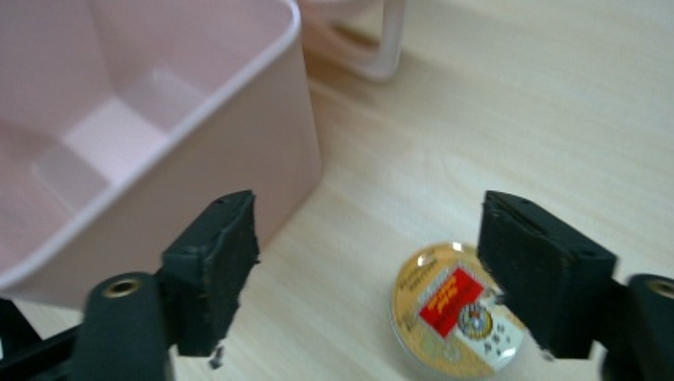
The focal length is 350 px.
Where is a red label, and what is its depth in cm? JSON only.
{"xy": [460, 291], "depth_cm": 18.6}
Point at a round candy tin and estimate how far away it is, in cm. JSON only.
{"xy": [460, 332], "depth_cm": 17.7}
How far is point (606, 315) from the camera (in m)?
0.066
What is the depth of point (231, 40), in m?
0.210
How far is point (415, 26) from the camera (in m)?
0.327
